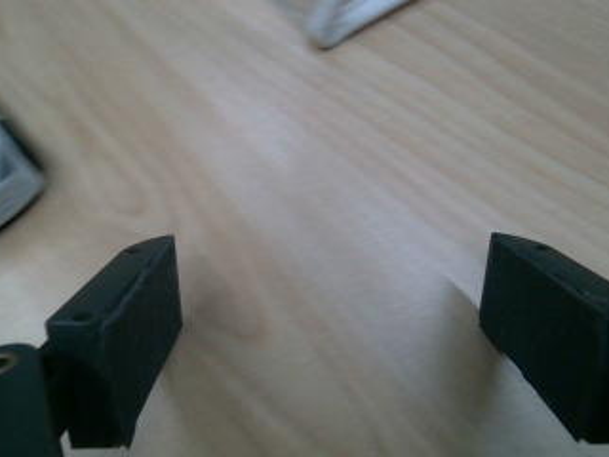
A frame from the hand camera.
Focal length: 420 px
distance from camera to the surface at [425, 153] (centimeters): 12.9
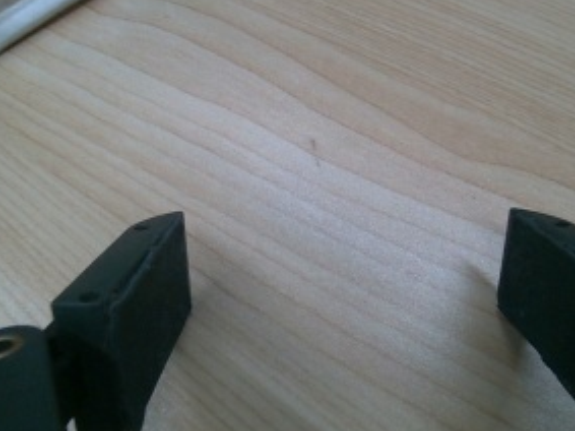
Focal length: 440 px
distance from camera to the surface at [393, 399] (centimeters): 9.3
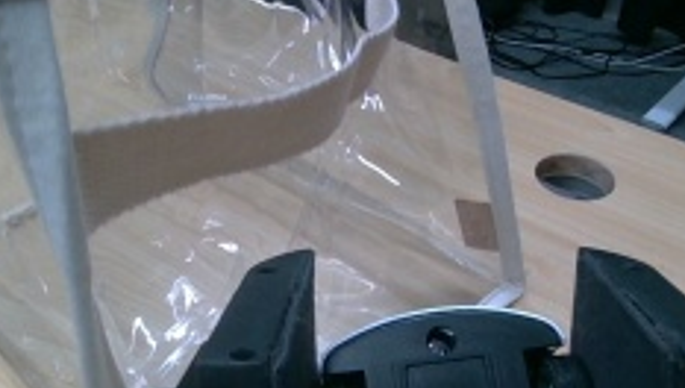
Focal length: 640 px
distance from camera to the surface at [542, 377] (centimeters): 8.9
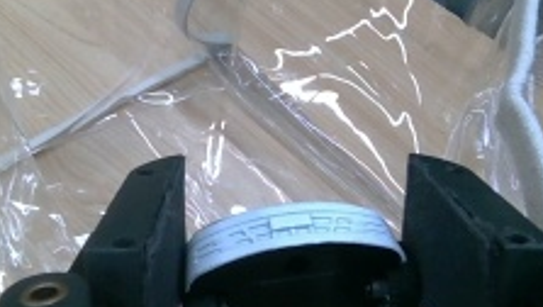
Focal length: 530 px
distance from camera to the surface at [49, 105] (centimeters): 31.8
